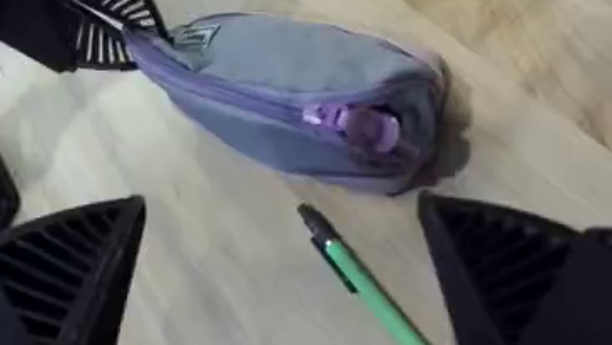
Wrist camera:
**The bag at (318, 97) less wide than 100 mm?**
yes

